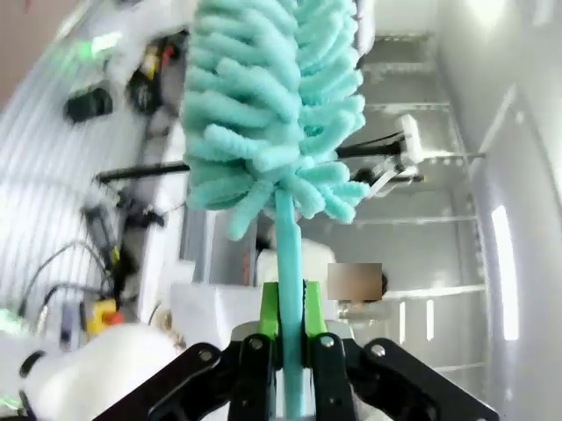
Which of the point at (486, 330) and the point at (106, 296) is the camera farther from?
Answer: the point at (486, 330)
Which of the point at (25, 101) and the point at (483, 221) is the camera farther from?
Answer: the point at (483, 221)
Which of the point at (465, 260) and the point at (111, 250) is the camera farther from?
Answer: the point at (465, 260)
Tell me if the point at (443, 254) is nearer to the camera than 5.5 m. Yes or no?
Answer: yes
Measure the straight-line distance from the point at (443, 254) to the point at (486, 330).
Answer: 0.80 m
